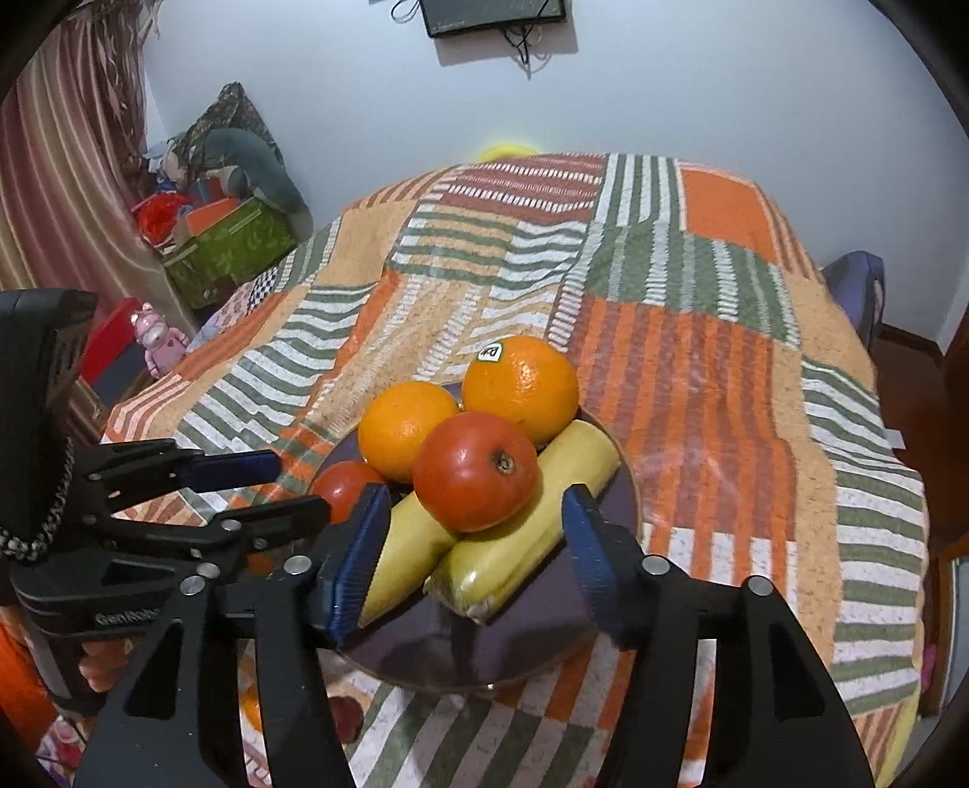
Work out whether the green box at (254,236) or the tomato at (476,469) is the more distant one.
The green box.

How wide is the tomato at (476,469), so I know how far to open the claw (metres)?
0.050 m.

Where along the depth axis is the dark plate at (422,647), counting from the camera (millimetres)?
147 mm.

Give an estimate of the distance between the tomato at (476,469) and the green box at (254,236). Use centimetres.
152.9 cm.

